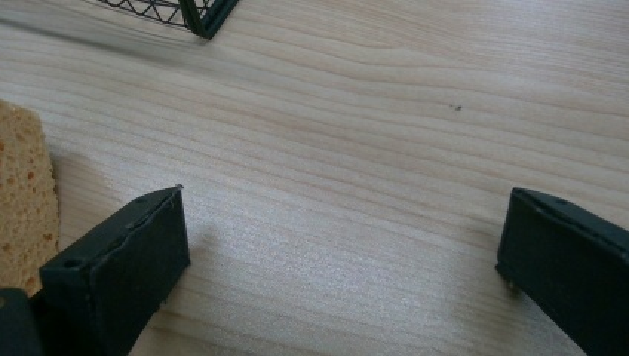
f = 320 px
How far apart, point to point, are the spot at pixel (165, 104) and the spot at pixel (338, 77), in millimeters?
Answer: 68 millimeters
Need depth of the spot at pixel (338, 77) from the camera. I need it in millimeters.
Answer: 128 millimeters
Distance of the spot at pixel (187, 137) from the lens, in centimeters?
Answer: 11.5 centimeters
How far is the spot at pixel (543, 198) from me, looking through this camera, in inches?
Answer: 2.9 inches
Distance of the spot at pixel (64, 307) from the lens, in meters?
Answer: 0.052 meters
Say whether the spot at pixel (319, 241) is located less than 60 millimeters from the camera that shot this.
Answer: no
